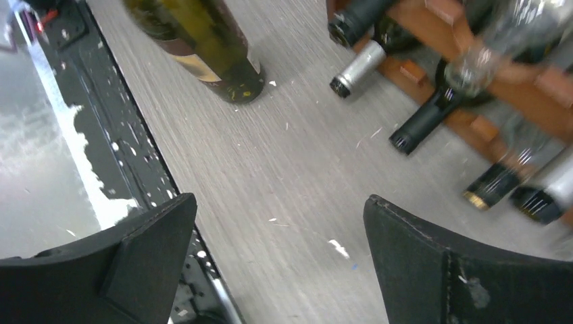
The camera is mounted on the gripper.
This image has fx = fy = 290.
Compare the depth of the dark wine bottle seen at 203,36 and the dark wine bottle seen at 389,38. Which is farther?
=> The dark wine bottle seen at 389,38
